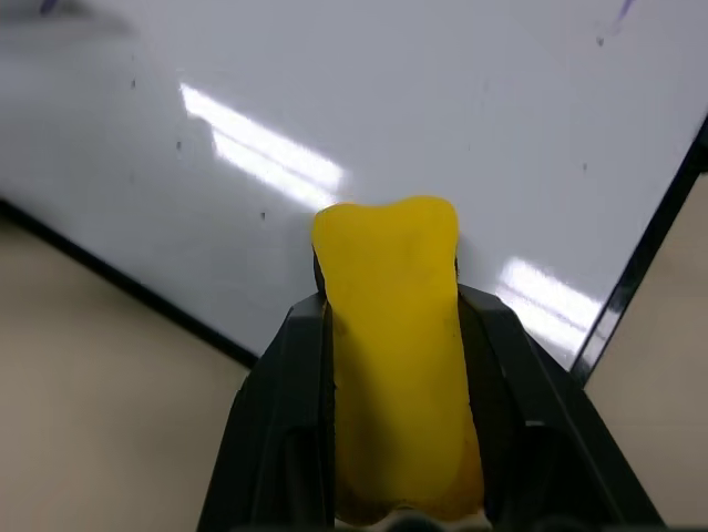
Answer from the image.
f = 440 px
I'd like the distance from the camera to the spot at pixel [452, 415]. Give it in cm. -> ~8.5 centimeters
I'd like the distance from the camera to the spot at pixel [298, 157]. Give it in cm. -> ~12.6 centimeters
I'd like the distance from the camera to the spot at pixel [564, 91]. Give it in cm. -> ~12.4 centimeters
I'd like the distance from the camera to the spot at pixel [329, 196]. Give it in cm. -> ~12.5 centimeters
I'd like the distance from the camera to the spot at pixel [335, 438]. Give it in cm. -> ~8.5 centimeters
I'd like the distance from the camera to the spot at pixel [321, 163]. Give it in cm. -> ~12.6 centimeters
